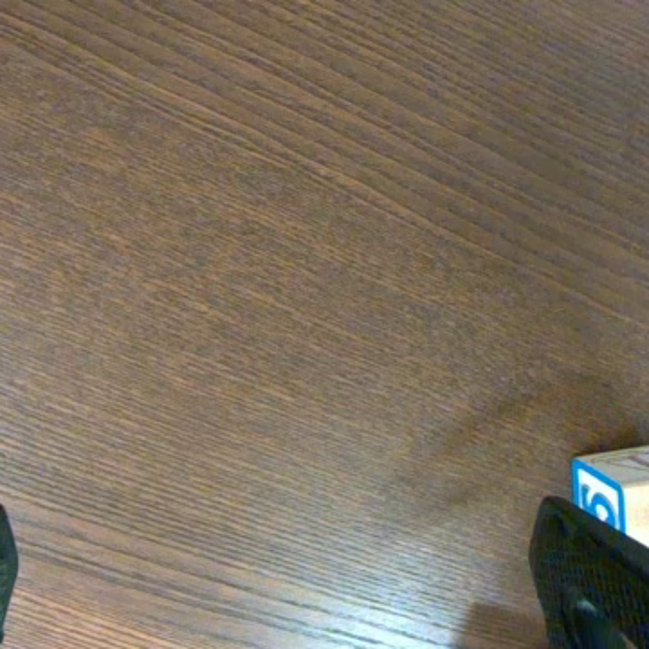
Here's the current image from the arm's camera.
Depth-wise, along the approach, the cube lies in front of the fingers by 7.9 cm.
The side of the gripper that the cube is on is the right.
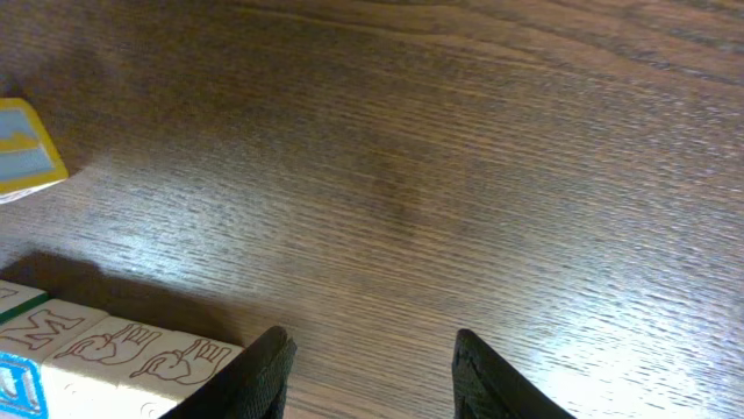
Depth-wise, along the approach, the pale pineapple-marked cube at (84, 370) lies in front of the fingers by 2.1 cm.
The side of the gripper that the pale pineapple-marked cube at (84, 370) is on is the left.
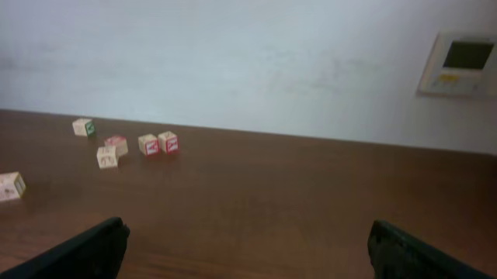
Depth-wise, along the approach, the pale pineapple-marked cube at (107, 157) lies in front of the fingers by 33.1 cm.
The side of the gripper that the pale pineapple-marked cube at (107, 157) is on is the left.
